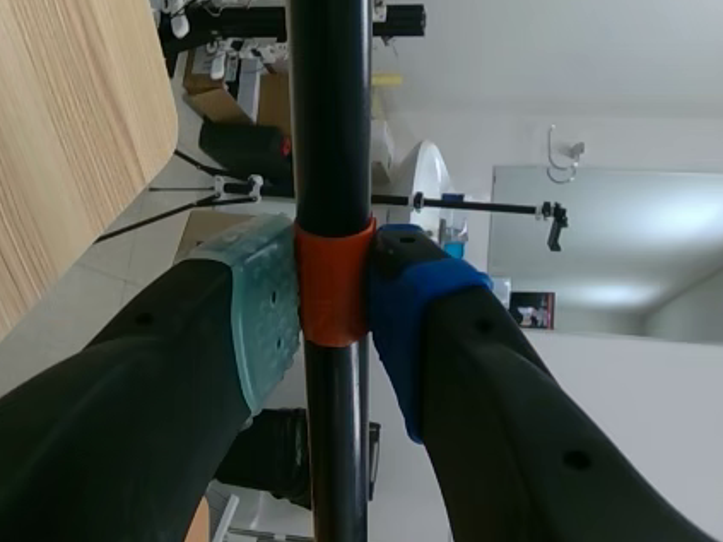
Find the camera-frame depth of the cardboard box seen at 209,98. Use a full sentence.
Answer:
Relative to the camera, the cardboard box seen at 209,98 sits at a depth of 2.223m.
